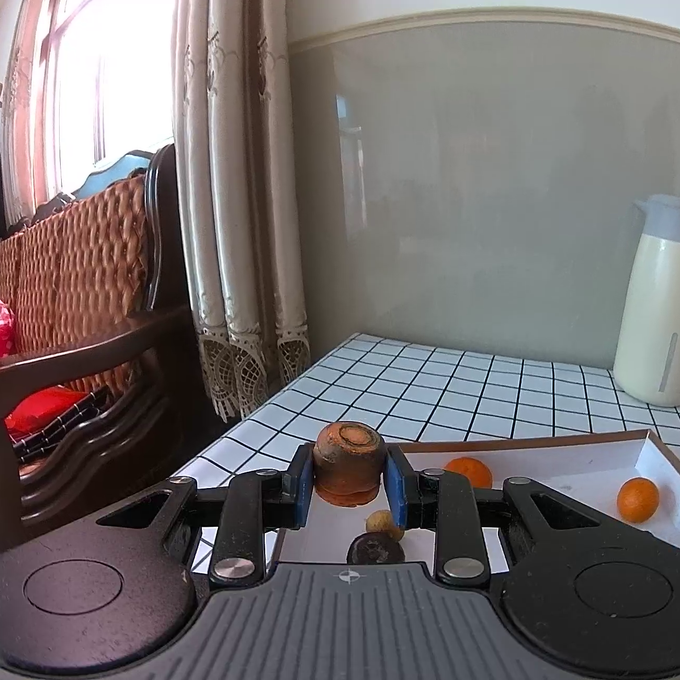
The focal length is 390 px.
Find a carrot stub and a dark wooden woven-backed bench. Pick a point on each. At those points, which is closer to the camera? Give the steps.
Carrot stub: at (348, 455), depth ~ 13.7 cm
Dark wooden woven-backed bench: at (72, 313), depth ~ 81.8 cm
Depths: 13.7 < 81.8
Closer to the camera: carrot stub
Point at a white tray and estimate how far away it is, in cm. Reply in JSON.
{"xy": [673, 486], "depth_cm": 24.4}
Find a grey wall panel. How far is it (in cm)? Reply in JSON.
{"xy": [479, 183], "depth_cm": 52.3}
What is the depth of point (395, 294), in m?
0.65
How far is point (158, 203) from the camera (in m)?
0.63
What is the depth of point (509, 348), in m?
0.59
